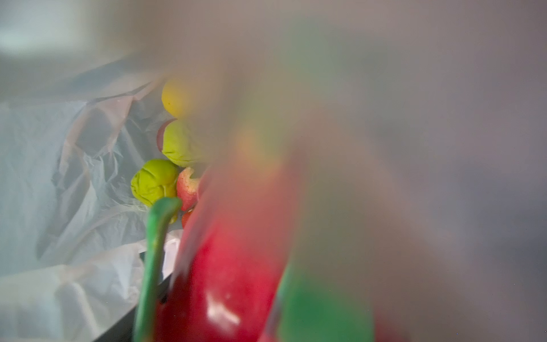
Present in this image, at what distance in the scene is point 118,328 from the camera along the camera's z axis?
0.06 metres

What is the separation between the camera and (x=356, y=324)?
0.07m

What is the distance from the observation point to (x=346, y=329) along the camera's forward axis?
63 millimetres

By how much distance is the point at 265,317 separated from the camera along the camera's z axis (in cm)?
5.8

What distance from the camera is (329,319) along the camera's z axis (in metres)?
0.07
